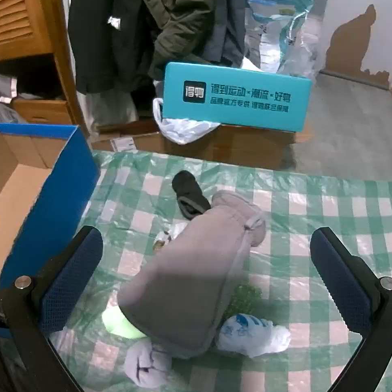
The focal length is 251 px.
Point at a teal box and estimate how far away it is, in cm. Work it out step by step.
Pixel: (238, 99)
Opposite edges: (232, 124), (238, 68)
Size in the image = sqrt((238 - 232)^2 + (124 - 68)^2) = 56 px
Actual size: about 13.3 cm
Distance from the camera = focal length * actual size / size in the image = 251 * 13.3 / 56 = 59.6 cm
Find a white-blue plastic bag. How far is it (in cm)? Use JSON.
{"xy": [250, 333], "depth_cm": 21.4}
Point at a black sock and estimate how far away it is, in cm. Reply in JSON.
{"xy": [189, 195], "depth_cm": 34.4}
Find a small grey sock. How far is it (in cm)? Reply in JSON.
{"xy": [147, 364], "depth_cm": 19.5}
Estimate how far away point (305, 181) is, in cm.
40.0
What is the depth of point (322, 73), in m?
1.540
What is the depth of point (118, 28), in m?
0.563
